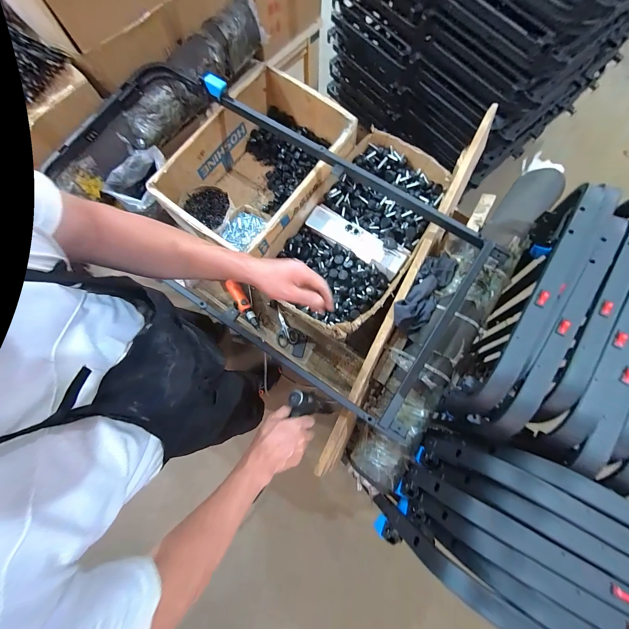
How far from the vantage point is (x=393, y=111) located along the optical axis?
4.402ft

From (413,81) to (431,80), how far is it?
8.5cm

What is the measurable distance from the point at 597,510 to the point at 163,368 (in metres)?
0.616

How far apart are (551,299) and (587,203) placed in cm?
19.2

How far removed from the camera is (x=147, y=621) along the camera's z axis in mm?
246

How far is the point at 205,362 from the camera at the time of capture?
22.57 inches

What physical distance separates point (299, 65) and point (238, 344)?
4.470ft

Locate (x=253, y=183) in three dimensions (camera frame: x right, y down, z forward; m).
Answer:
(-0.210, -0.447, 0.908)

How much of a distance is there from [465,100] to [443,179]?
607 millimetres

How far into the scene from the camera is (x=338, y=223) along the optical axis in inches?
31.20

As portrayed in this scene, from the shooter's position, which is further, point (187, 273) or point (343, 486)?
point (343, 486)

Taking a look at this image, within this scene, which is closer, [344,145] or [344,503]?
[344,145]

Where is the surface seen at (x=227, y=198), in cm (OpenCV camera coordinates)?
(-26.8, -35.8, 82.1)

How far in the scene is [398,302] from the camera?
614 millimetres

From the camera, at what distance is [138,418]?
0.945 feet

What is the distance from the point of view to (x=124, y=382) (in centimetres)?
28.7

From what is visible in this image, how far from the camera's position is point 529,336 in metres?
0.413

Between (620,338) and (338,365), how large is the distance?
590 millimetres

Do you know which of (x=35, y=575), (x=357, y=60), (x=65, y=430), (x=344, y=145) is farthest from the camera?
(x=357, y=60)

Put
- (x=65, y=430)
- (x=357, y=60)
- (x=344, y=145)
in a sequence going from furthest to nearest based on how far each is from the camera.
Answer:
(x=357, y=60) > (x=344, y=145) > (x=65, y=430)

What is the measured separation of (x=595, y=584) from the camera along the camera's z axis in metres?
0.343

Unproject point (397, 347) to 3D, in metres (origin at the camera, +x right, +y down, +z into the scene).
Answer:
(0.200, 0.081, 0.641)

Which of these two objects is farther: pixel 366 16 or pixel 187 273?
pixel 366 16
